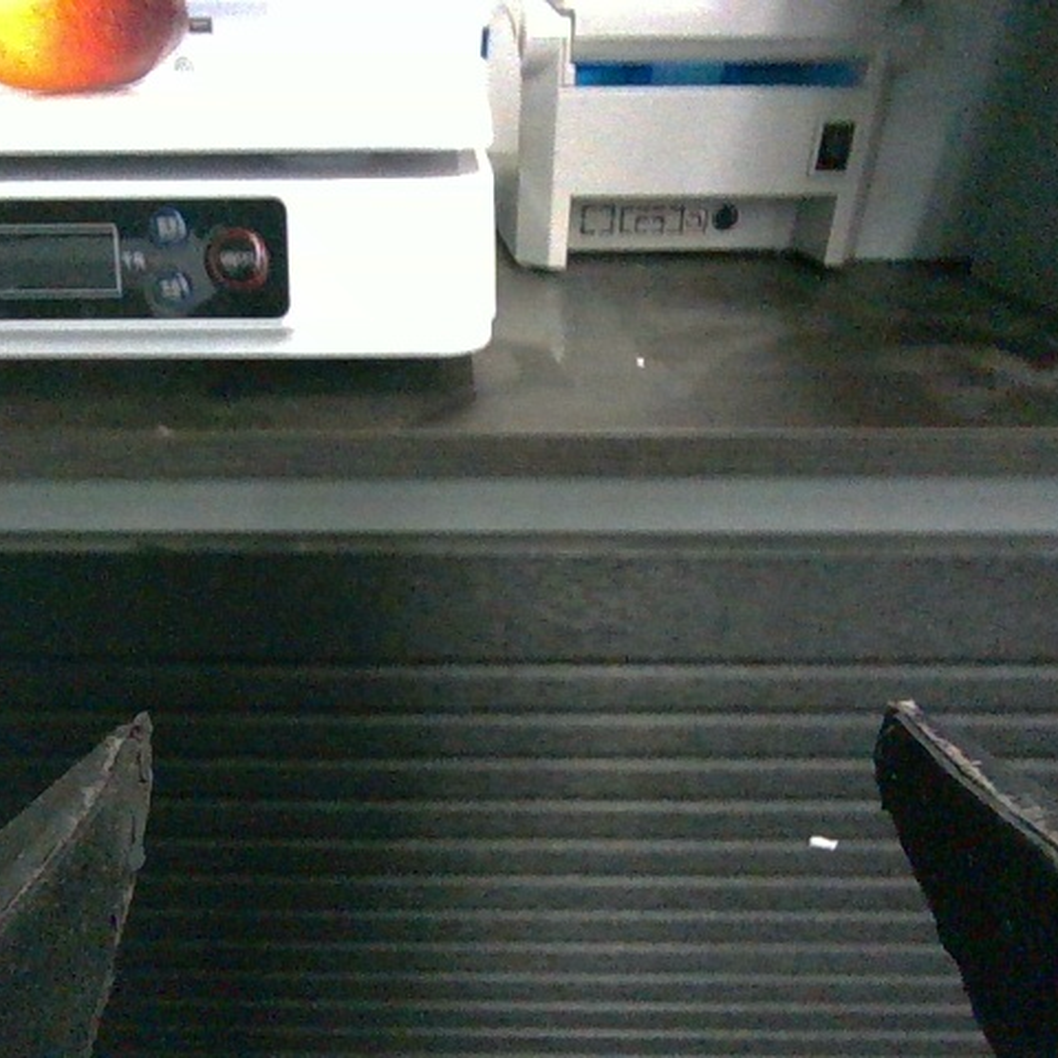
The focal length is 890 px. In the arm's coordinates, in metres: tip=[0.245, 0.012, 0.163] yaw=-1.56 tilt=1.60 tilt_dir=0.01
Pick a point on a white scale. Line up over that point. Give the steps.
White scale: pixel (362, 223)
Spot straight below the gripper: (485, 989)
Offset right in the image ≈ -0.031 m
Offset up in the image ≈ 0.207 m
Image right, in the arm's axes = (cos(yaw), sin(yaw)) = (cos(-1.56), sin(-1.56)) = (0.011, -1.000)
Image up, in the arm's axes = (-sin(yaw), cos(yaw)) = (1.000, 0.011)
Move = offset right * image right + offset up * image up = -0.031 * (0.011, -1.000) + 0.207 * (1.000, 0.011) = (0.207, 0.033) m
Goal = tip + move = (0.245, 0.012) + (0.207, 0.033) = (0.452, 0.045) m
Distance to move = sqrt(0.207^2 + 0.033^2) = 0.210 m
Lined up before the move (within 0.02 m)? 0.210 >= 0.02, so no
